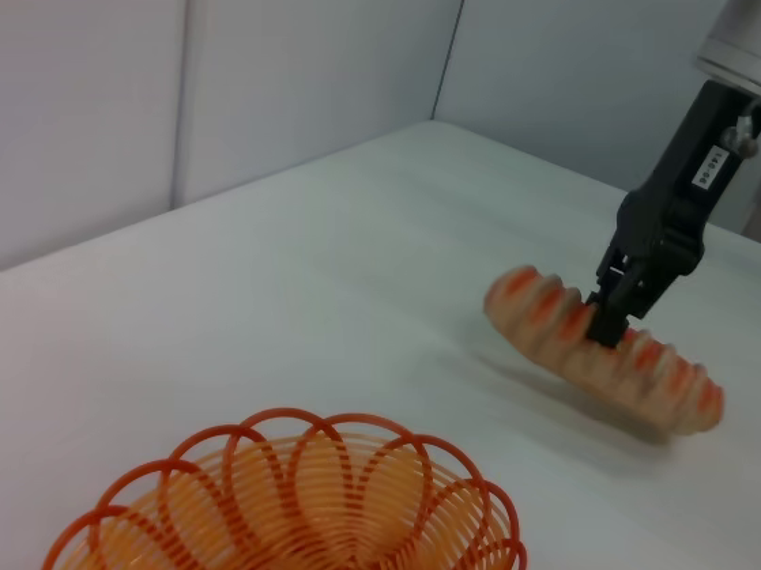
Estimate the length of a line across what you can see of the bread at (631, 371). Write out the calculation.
Real span ≈ 13.8 cm
Endpoints: (493, 287), (717, 423)
Span in pixels = √((717 − 493)² + (423 − 287)²) = 262 px
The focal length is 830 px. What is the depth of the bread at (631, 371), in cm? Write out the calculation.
Distance from the camera = focal length × real span / span in pixels = 830 × 13.8 / 262 = 43.7 cm
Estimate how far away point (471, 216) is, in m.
0.678
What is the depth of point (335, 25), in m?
0.636
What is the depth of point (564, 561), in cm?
36.5
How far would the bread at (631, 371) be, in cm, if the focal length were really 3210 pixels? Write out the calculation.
Distance from the camera = focal length × real span / span in pixels = 3210 × 13.8 / 262 = 169.1 cm
